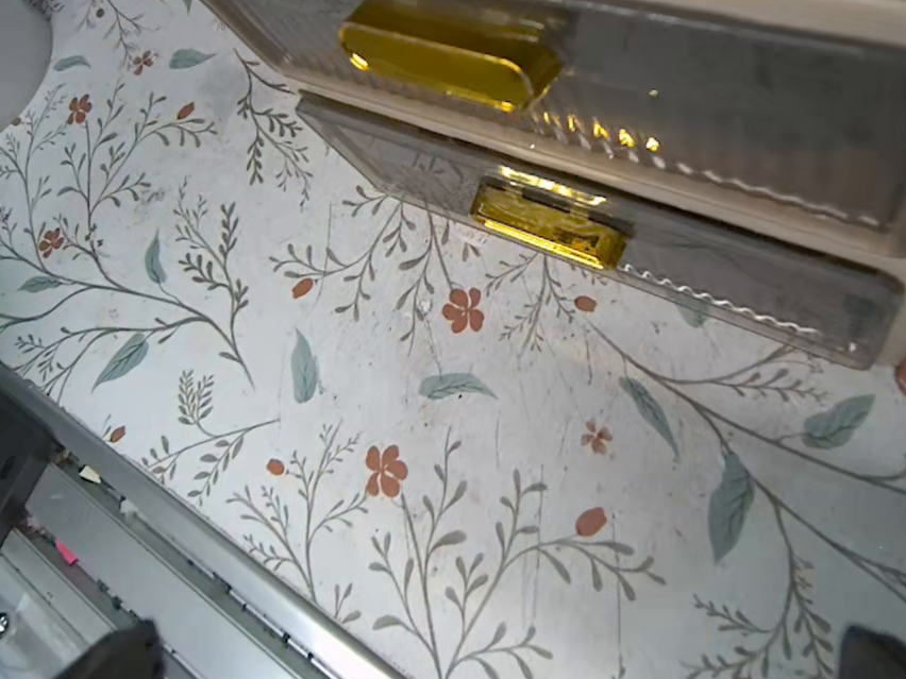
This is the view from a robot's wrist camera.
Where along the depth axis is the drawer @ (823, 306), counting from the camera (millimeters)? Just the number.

196

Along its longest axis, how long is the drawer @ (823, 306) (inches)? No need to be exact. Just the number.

8

